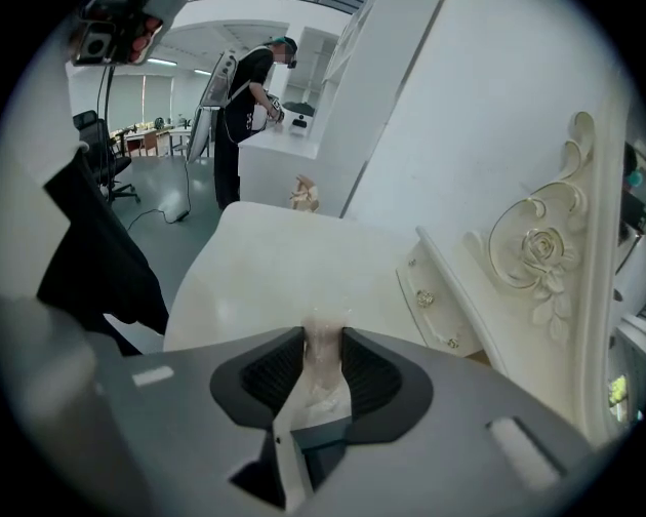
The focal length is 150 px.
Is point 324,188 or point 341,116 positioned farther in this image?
point 324,188

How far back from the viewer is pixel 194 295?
0.150m

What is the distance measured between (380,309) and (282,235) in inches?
7.70

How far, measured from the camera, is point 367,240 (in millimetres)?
320

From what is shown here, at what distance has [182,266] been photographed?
35.89 inches

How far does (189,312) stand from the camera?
0.450 ft

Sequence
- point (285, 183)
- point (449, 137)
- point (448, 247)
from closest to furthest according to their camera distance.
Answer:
point (448, 247) → point (449, 137) → point (285, 183)

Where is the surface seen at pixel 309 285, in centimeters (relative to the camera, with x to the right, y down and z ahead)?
(-1.9, 3.7, 20.8)

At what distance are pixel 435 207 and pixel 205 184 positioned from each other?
91.73 inches

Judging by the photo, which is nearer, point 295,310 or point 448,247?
point 295,310

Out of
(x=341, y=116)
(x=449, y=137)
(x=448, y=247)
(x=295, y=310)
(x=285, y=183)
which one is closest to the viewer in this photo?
(x=295, y=310)

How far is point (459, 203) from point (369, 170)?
533mm

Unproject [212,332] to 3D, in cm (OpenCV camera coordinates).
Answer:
(-11.6, 7.8, 13.4)

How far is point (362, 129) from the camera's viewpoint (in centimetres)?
59.0

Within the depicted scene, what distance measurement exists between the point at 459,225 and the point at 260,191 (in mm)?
855

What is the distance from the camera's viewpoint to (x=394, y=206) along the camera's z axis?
0.514 metres

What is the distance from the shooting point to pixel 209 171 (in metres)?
1.791

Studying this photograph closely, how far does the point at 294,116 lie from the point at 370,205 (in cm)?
162.0

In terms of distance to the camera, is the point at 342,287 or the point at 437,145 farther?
the point at 437,145

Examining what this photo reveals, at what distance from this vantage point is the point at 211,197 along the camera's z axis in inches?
57.51

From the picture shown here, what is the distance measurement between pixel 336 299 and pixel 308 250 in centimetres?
9.1

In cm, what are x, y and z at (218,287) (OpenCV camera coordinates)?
(-12.6, 3.6, 16.7)

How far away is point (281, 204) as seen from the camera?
0.833 meters
